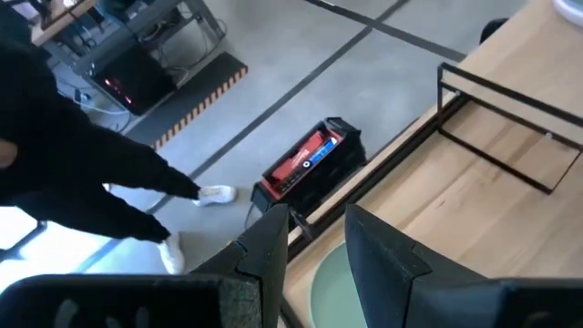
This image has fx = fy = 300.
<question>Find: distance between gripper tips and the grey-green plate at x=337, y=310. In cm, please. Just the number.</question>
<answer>43.7</answer>
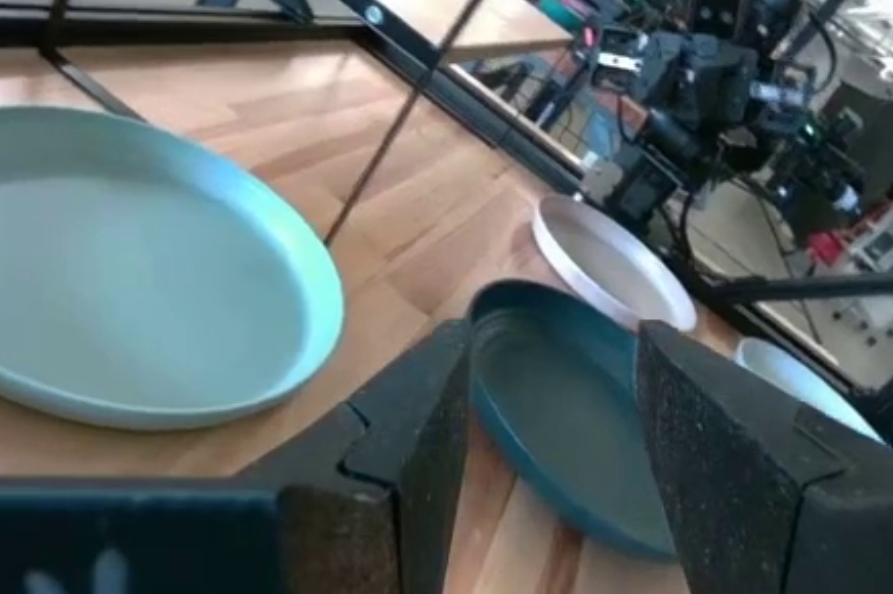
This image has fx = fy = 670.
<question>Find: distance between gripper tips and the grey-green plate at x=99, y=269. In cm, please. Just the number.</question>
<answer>25.8</answer>
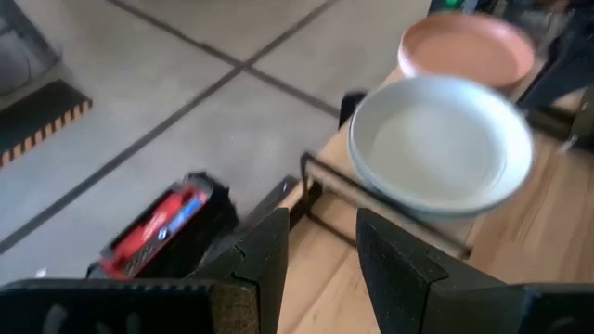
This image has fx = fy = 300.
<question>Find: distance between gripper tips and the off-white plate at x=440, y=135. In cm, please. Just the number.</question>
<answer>32.3</answer>
